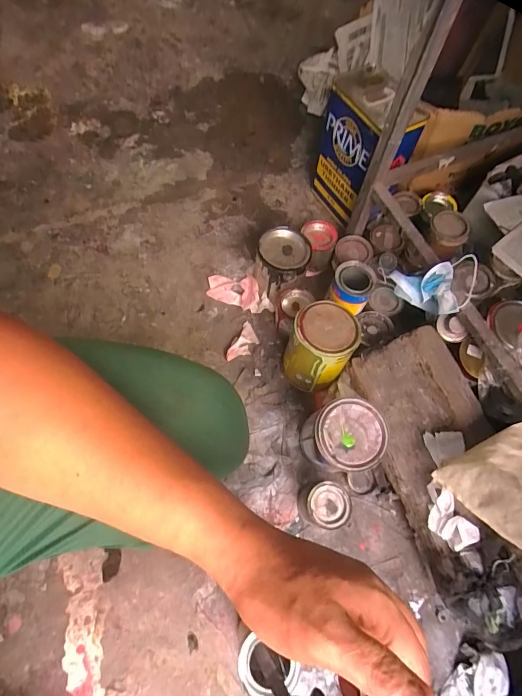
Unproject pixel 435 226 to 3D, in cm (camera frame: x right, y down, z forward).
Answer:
(31.5, -22.0, 69.6)

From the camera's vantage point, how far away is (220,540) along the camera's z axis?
23.5 cm

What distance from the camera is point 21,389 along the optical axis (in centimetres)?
24.0

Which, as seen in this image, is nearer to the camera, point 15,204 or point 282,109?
point 15,204

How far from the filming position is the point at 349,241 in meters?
0.743

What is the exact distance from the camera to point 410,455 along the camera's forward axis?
1.886ft

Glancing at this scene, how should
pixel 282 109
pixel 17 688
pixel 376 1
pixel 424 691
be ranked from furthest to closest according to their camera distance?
pixel 282 109, pixel 376 1, pixel 17 688, pixel 424 691

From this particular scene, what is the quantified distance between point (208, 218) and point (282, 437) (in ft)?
1.634

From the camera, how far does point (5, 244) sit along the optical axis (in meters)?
0.803

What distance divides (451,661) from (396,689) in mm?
519

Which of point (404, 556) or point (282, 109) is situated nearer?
point (404, 556)

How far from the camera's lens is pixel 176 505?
0.778 feet

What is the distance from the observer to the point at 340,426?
544 millimetres

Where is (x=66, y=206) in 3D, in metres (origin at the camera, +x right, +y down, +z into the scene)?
(-0.430, -0.314, 0.858)

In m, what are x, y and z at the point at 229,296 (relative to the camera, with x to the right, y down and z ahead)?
(-0.063, -0.102, 0.769)

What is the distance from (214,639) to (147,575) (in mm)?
132

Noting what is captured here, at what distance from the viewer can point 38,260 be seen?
792mm

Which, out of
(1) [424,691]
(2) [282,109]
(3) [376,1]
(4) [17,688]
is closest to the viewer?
(1) [424,691]

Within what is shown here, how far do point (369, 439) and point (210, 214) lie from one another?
1.915ft

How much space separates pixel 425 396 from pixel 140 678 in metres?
0.566

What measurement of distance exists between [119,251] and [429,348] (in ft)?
2.058

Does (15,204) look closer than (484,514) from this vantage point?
No

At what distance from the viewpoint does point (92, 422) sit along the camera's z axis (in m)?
0.249
